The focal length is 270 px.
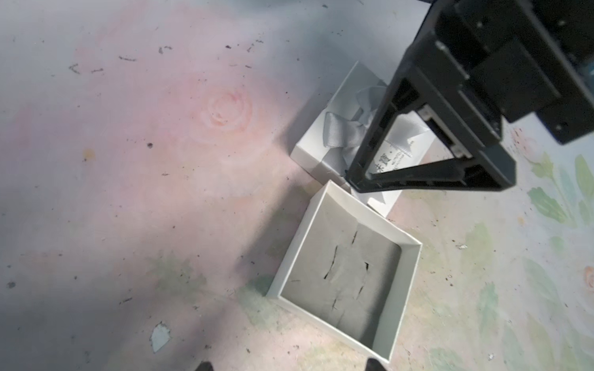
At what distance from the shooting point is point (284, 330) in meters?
0.15

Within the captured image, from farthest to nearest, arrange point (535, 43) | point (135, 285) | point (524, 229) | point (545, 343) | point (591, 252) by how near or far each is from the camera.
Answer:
point (591, 252) → point (524, 229) → point (545, 343) → point (135, 285) → point (535, 43)

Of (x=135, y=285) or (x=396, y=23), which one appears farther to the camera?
(x=396, y=23)

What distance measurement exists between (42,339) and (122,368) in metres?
0.04

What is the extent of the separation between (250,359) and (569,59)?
176 mm

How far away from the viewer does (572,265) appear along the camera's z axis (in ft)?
0.84

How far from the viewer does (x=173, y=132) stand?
0.551 feet

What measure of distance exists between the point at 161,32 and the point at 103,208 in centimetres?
11.9

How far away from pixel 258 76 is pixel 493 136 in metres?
0.16

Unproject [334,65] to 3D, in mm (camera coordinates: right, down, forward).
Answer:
(30, -92, 234)

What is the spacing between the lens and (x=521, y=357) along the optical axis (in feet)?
0.66

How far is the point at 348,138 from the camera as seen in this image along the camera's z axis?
0.594ft

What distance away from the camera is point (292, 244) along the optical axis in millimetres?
165

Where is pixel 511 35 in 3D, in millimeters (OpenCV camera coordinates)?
(67, -43, 90)

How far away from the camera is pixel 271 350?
0.473 ft

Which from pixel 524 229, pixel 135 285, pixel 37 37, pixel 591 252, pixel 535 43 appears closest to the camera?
pixel 535 43

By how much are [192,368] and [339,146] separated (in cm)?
14.9

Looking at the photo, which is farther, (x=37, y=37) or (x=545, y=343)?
(x=545, y=343)

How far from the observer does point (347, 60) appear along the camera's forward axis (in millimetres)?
241

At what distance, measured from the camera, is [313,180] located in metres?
0.19

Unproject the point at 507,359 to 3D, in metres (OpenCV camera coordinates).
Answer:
(0.161, 0.125, 0.197)

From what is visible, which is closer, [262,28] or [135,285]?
[135,285]

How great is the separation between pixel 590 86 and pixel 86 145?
220 mm
